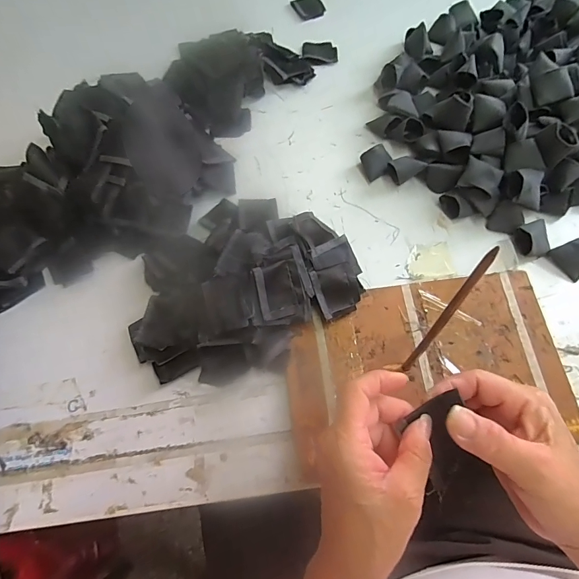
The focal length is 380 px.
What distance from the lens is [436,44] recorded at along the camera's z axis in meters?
0.58

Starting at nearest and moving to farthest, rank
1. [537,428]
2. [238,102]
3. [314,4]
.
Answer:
[537,428] → [238,102] → [314,4]

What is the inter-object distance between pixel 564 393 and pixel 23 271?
0.59 meters

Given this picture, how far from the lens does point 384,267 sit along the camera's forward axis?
0.44 meters

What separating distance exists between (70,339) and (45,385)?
53 millimetres

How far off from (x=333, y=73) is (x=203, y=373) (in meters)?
0.47

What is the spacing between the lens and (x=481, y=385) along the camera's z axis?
0.24 meters

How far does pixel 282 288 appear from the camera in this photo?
0.38 meters

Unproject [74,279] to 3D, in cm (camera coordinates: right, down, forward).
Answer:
(-25.2, -1.2, 46.1)

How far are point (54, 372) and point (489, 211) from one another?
1.702 ft

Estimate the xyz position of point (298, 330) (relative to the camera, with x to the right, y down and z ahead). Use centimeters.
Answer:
(1.0, 4.3, 39.6)

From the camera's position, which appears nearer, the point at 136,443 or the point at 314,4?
the point at 136,443

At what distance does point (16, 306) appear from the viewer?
453 mm

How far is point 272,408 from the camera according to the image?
1.257 feet

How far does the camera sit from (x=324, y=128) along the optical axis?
52.7cm

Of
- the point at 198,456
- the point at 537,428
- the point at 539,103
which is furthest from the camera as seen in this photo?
the point at 539,103

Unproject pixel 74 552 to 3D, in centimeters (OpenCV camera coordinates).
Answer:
(-49.6, 60.9, 91.4)

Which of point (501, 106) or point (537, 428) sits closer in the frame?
point (537, 428)

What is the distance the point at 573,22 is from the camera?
0.50 m

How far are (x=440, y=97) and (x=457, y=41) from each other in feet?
0.24

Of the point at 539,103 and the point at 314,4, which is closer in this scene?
the point at 539,103

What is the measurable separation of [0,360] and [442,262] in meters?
0.50

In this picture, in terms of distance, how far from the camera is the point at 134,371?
1.350 ft
